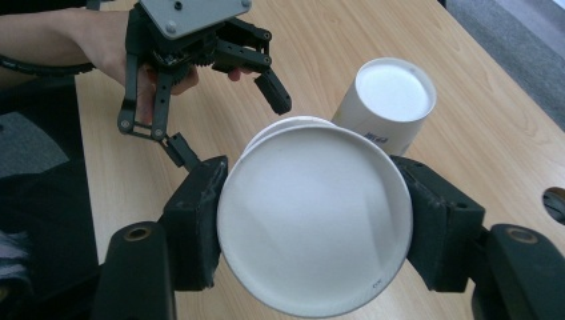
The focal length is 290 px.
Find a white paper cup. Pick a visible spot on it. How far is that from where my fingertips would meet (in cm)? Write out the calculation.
Where the fingertips would meet: at (304, 176), depth ≈ 11.2 cm
White paper cup: at (385, 108), depth ≈ 18.1 cm
Ahead = object depth - fingertip depth = 18.1 - 11.2 = 6.9 cm
Right of the fingertips ≈ 5.6 cm
Down from the fingertips ≈ -3.8 cm
Straight-line distance = sqrt(ahead^2 + right^2 + down^2) = sqrt(6.9^2 + 5.6^2 + (-3.8)^2) = 9.7 cm
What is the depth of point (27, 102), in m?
0.417
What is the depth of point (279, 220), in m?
0.081
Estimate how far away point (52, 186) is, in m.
0.380
